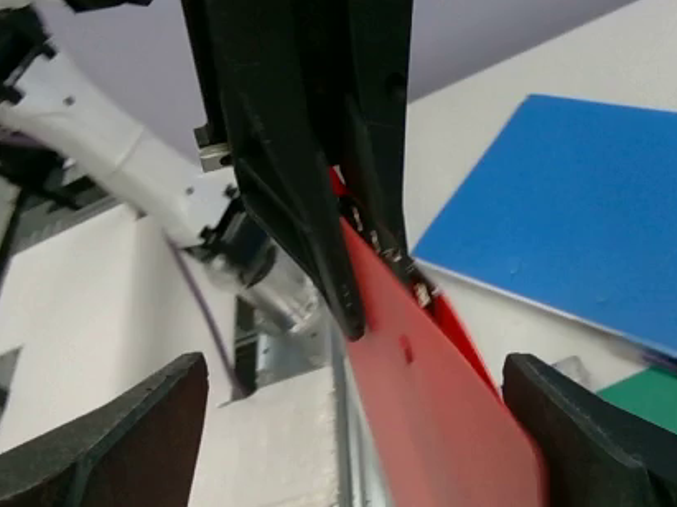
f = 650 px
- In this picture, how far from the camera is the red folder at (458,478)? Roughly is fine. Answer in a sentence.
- The z-distance from the camera to the red folder at (458,478) is 7 inches.
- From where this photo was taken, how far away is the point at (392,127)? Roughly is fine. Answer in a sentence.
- Seen from the camera, the point at (392,127) lies at a depth of 8 inches.
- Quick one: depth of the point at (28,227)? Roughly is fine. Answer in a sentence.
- The estimated depth of the point at (28,227) from the camera is 115 inches.
